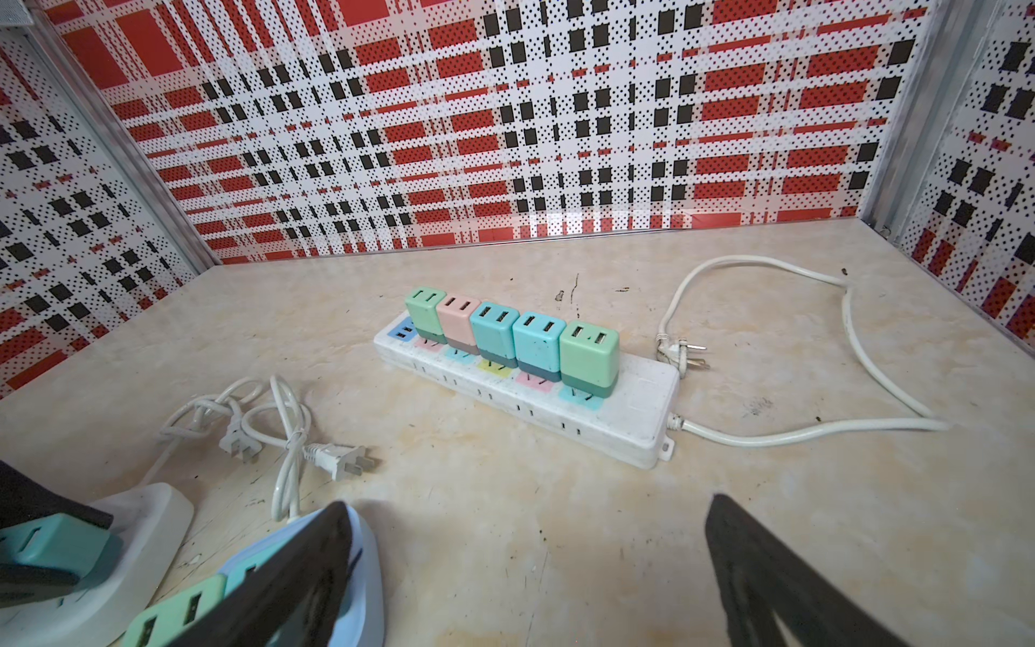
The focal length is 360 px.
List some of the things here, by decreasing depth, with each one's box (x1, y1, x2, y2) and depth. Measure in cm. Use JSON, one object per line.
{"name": "pink plug adapter", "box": [436, 294, 481, 355], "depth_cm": 32.2}
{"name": "white power strip", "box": [374, 312, 679, 469], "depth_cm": 25.7}
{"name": "light blue power strip", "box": [219, 506, 384, 647], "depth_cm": 19.2}

